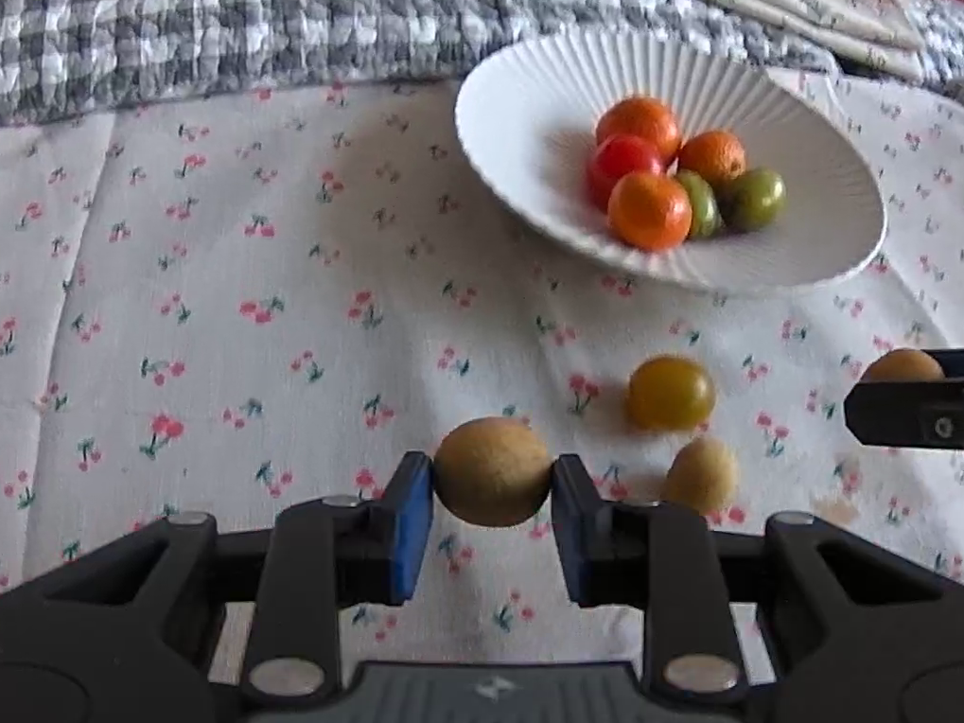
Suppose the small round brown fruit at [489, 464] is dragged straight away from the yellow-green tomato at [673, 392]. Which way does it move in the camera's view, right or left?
Left
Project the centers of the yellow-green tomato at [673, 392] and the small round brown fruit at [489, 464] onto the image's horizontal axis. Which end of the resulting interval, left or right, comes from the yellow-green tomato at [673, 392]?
Right
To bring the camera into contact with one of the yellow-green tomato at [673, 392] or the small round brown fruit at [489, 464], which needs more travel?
The yellow-green tomato
